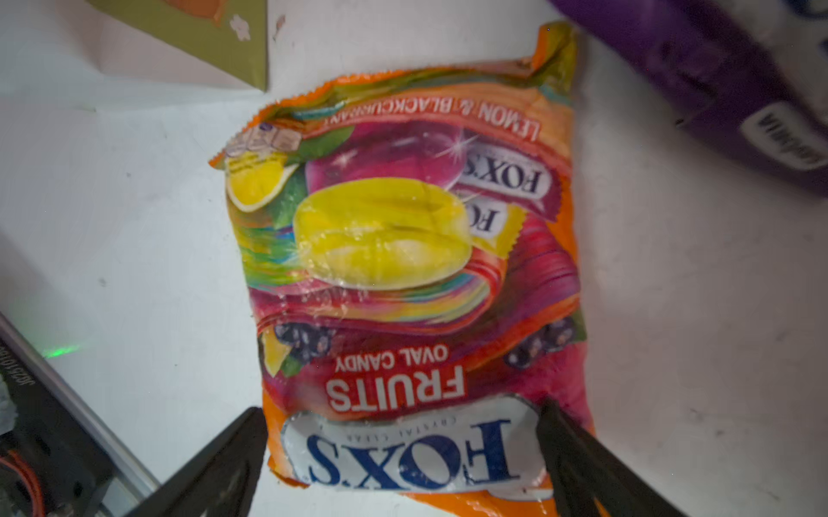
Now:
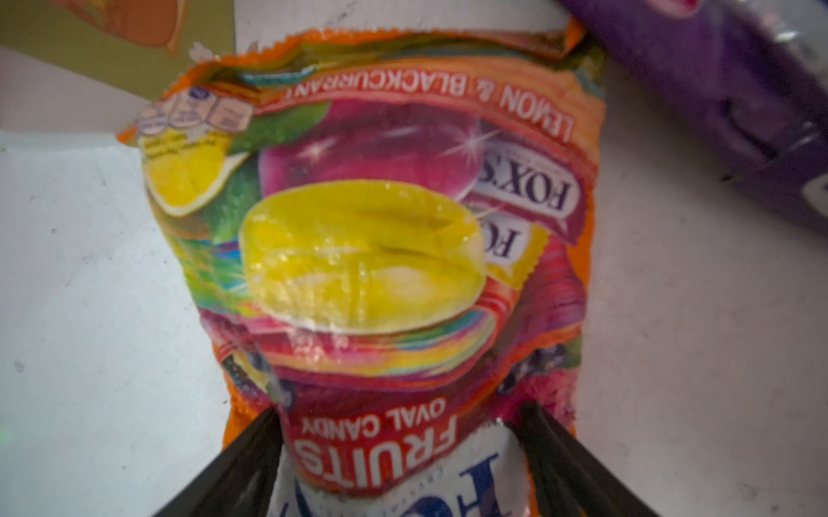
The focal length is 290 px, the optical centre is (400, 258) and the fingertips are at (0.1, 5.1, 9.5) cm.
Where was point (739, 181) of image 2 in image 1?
[689, 123]
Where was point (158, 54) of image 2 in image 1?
[207, 23]
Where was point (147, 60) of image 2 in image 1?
[201, 28]
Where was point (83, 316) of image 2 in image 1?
[149, 243]
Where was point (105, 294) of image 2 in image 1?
[165, 226]
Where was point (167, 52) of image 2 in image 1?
[214, 22]
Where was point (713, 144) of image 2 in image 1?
[661, 89]
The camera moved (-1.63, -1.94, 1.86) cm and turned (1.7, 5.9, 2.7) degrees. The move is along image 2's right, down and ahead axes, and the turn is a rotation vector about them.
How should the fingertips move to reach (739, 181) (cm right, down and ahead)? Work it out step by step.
In image 1: (689, 123)
Lens distortion: small
Corrected for the turn = (689, 123) rotated by (-1.7, -5.9, -2.7) degrees = (626, 133)
Shift in x = 626 - 739 = -113 px
Pixels from centre = 626 - 400 = 226 px
Depth = (focal length * move right - pixels from centre * move ahead) / shift = (290 * (-1.63) - 226 * 1.86) / (-113) = (-472.7 - 420.36) / (-113) = -893.06 / (-113) = 7.9 cm
Right of the camera = (x - centre x) * depth / focal length = (739 - 400) * 7.9 / 290 = 9.2 cm
Down from the camera = (y - centre y) * depth / focal length = (181 - 258) * 7.9 / 290 = -2.1 cm
From the fingertips = (right, down, depth) - fingertips = (9.2, -2.1, 7.9) - (0.1, 5.1, 9.5) = (9.1, -7.2, -1.6) cm
Between the fingers? no
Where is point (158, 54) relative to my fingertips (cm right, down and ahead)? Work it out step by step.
In image 1: (207, 23)
Lens distortion: small, but non-square pixels can throw off triangulation
Depth: about 8.6 cm
Right of the camera: about -7.2 cm
Down from the camera: about -5.7 cm
From the fingertips = (right, down, depth) - fingertips = (-7.2, -5.7, 8.6) - (0.1, 5.1, 9.5) = (-7.3, -10.8, -0.9) cm
Between the fingers? no
